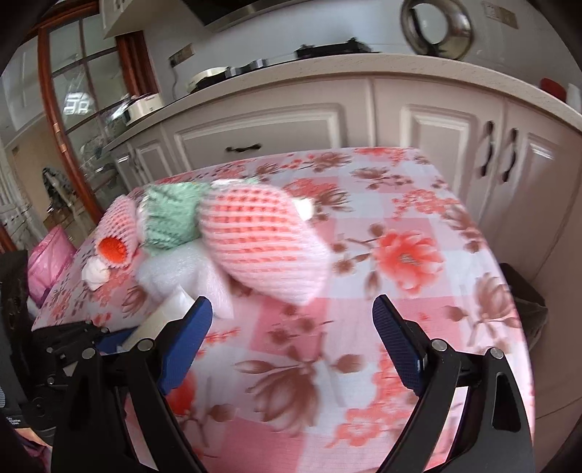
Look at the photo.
Q: Let me check the distance from pixel 257,112 to pixel 390,314. Measure in centimetres. Digits only.
A: 56.2
Q: How far back is pixel 372,190 relative to pixel 390,314, as seen by the camera (centimetres)? Digits only.
A: 20.0
Q: Does pixel 257,112 sit beyond the 20 centimetres mark from the camera?
A: yes
Q: Is pixel 454,124 less than 20 centimetres out from the lens?
A: no
